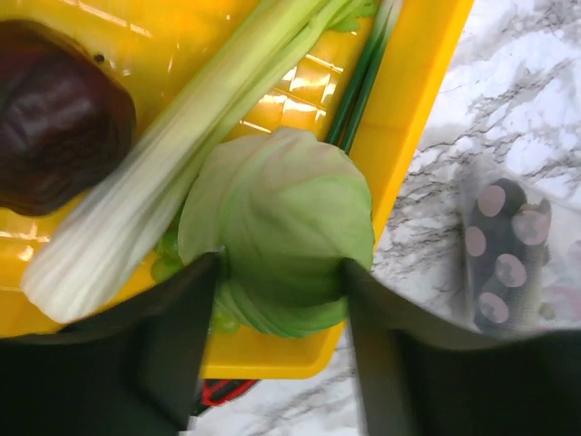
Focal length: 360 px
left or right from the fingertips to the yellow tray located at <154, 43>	left
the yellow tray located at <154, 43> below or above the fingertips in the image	above
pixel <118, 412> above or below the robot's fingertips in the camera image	below
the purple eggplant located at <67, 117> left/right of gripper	left
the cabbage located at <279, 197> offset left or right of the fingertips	right 0.1 centimeters
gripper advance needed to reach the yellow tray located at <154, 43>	13.1 centimeters
